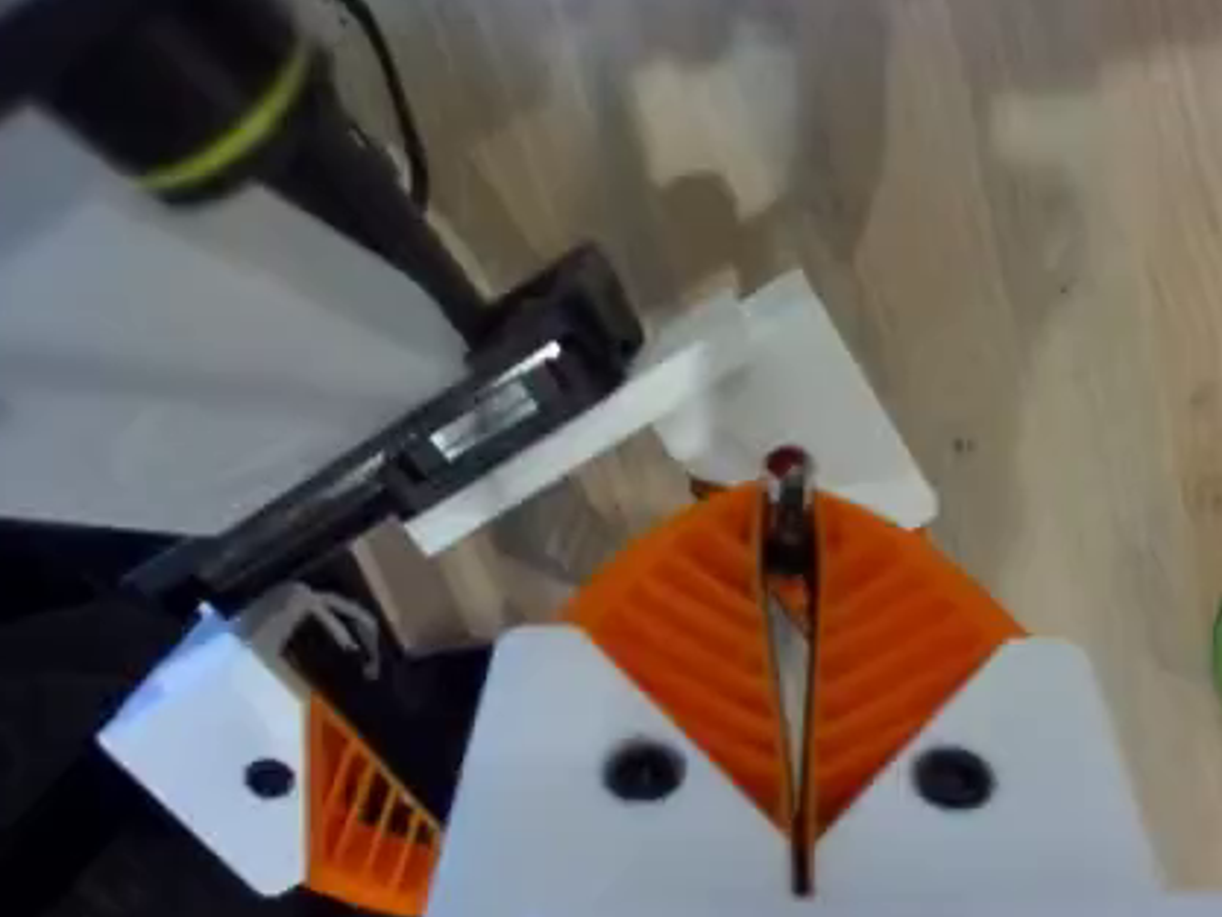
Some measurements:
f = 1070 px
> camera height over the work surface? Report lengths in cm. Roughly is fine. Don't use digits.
Thirty-seven centimetres.
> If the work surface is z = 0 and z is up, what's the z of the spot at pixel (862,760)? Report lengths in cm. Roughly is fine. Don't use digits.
Twenty-nine centimetres.
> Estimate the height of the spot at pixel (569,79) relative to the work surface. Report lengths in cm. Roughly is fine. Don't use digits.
Zero centimetres.
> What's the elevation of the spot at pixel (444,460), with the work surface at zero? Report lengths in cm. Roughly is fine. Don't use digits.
Twenty centimetres.
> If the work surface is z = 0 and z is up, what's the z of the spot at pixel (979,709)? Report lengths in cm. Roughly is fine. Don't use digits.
Twenty-eight centimetres.
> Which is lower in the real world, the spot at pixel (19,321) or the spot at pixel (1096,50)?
The spot at pixel (1096,50).
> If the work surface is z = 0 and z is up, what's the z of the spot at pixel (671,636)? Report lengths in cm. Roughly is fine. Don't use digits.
Twenty-seven centimetres.
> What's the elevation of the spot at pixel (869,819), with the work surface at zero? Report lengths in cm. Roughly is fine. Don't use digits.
Thirty centimetres.
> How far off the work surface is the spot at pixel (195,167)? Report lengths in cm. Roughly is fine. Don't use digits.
Twenty-seven centimetres.
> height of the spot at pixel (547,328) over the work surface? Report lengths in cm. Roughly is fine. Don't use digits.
Nineteen centimetres.
